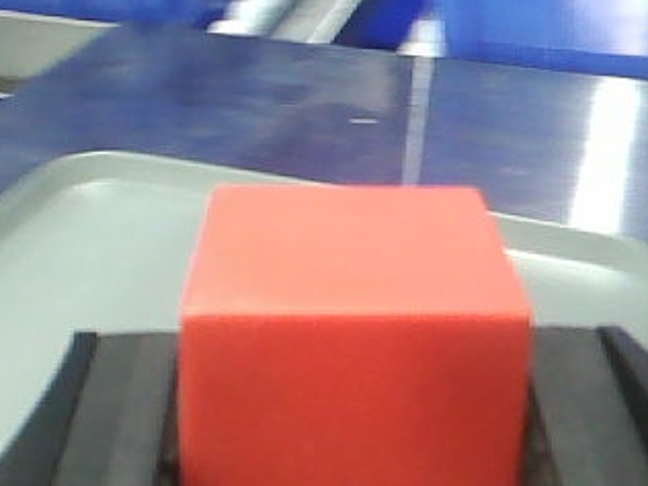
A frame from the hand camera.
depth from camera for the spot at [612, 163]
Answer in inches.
Roughly 22.0 inches.
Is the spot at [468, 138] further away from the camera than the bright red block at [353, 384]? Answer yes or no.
Yes.
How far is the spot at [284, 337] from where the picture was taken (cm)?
Roughly 9.8 centimetres.
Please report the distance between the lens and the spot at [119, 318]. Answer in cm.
Roughly 48.0 centimetres.
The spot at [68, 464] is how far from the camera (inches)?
Roughly 3.7 inches.
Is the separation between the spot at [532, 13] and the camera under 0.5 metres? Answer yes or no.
No.
